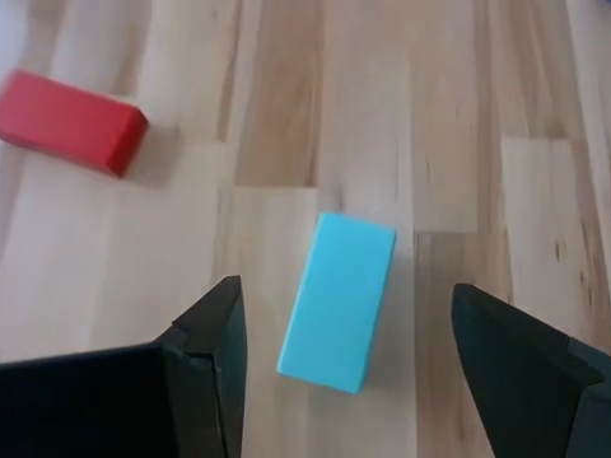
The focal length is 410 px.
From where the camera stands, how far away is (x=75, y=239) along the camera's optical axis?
0.186 m

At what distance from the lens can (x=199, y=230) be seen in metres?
0.185

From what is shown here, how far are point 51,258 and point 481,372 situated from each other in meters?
0.177

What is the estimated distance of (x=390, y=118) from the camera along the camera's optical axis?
0.642 feet

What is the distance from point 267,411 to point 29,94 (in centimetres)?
16.9

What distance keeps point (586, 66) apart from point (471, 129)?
0.074m

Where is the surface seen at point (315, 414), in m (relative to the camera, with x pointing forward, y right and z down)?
(0.161, 0.004, 0.073)

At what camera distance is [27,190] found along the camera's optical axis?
19.4cm

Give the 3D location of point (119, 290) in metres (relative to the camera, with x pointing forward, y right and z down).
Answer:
(0.179, -0.077, 0.026)

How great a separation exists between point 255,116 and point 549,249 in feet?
0.487

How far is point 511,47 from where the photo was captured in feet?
0.669

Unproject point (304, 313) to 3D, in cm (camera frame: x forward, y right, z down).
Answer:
(14.4, 0.0, 2.9)

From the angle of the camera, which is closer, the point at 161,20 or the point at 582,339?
the point at 582,339

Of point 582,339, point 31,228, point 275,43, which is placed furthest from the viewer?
point 275,43

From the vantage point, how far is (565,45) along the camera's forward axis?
20.3cm

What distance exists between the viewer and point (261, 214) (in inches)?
7.29

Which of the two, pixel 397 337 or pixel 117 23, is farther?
pixel 117 23

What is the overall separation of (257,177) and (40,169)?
0.320ft

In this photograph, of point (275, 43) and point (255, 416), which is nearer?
point (255, 416)

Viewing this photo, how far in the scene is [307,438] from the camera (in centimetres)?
15.8

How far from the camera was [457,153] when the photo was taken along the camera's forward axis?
18.9 centimetres

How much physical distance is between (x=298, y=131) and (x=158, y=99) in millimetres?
69

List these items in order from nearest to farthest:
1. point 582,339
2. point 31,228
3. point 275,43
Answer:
point 582,339 → point 31,228 → point 275,43
